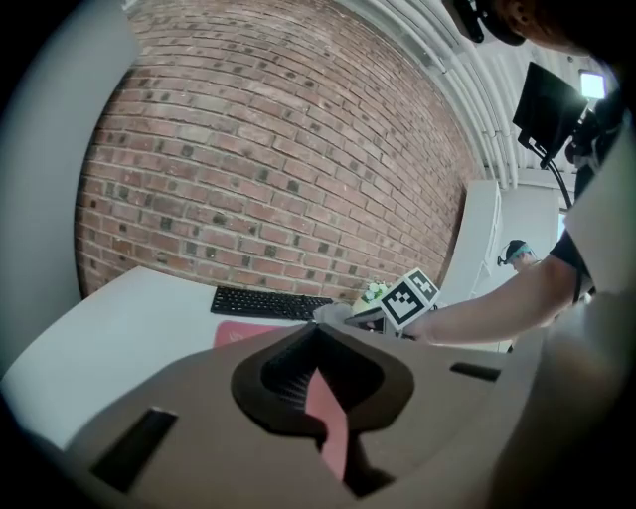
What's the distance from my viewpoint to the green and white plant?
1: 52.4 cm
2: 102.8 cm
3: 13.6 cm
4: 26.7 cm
1

